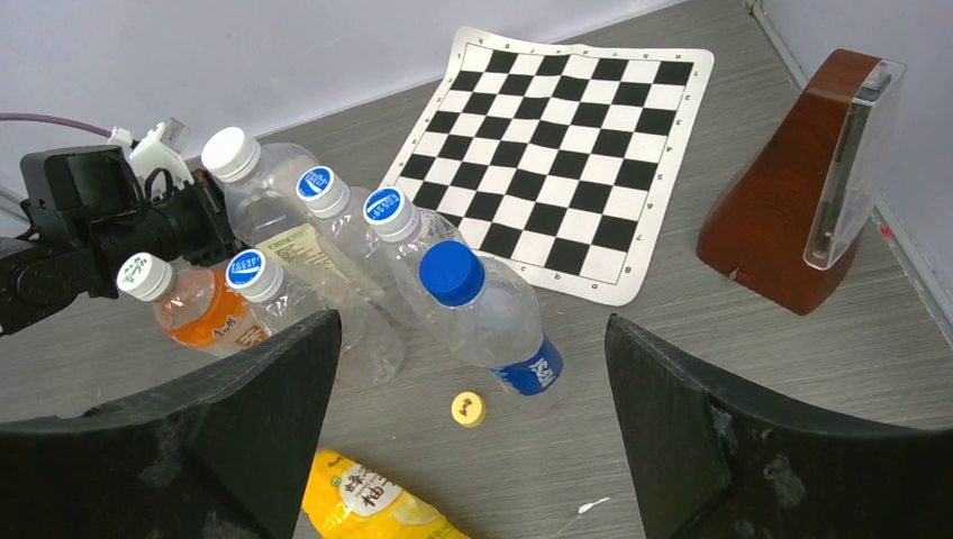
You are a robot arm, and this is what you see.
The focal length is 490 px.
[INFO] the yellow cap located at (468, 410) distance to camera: 43.5 centimetres
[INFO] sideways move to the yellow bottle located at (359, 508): Left 9.1 centimetres
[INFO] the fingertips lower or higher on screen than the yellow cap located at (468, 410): Higher
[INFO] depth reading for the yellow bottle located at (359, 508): 38.0 centimetres
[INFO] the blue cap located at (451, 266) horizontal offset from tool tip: Left 1.1 centimetres
